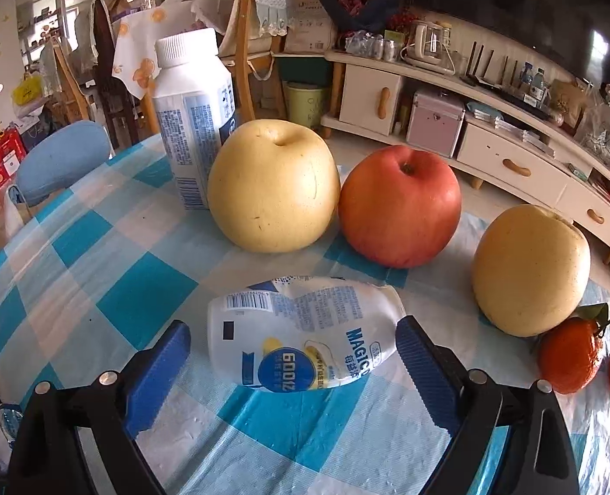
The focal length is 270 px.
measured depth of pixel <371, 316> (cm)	11.3
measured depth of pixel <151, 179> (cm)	23.0
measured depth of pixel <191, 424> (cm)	9.7
